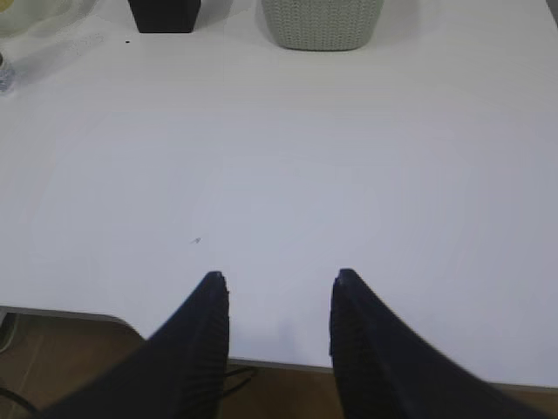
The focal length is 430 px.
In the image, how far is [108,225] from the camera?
1.314 feet

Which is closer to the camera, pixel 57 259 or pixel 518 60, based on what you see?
pixel 57 259

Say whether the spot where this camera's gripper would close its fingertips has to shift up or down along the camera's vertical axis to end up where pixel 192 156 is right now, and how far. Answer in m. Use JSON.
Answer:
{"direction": "up", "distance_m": 0.063}

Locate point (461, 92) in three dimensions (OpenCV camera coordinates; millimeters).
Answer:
(200, -112, 476)

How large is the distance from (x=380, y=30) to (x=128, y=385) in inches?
21.91

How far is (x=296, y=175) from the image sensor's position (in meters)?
0.42

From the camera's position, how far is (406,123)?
454 mm

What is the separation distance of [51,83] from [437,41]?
18.70 inches

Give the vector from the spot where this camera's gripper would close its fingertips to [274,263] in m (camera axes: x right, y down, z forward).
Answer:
(-0.005, 0.035, 0.248)

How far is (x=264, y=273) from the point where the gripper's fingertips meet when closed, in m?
0.25

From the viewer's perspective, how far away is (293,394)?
3.404 ft

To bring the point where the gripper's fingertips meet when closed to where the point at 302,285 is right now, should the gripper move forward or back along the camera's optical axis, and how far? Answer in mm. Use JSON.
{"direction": "forward", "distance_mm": 235}

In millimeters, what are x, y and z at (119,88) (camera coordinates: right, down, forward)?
(-193, -125, 513)

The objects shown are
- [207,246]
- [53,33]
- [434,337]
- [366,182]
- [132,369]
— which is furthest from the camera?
[53,33]

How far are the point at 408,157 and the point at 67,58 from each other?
1.446 ft

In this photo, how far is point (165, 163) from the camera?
1.445ft

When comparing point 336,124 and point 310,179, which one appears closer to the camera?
point 310,179

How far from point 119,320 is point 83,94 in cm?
29.0

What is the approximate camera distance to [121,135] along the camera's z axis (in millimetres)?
467

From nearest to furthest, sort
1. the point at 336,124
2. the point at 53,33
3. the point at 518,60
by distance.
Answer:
the point at 336,124 < the point at 518,60 < the point at 53,33

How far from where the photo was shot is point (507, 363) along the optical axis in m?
0.31

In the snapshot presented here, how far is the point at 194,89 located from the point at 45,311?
281 millimetres

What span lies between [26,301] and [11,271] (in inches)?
1.46

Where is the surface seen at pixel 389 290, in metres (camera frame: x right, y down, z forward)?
(0.088, 0.079, 0.350)

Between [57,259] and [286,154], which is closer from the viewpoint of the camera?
[57,259]

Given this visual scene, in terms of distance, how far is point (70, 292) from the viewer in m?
0.36

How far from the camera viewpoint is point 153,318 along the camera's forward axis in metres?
0.35
